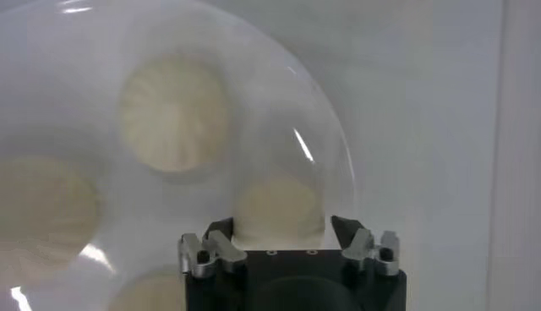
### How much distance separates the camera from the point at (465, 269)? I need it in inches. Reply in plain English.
That's 12.8 in.

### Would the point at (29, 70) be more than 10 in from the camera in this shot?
No

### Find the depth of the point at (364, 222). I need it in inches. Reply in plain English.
Estimated at 10.9 in.

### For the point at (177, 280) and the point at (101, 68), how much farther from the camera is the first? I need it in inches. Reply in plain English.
My estimate is 1.2 in.

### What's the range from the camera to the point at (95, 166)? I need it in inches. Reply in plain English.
Roughly 7.8 in from the viewpoint.

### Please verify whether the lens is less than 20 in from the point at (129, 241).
Yes

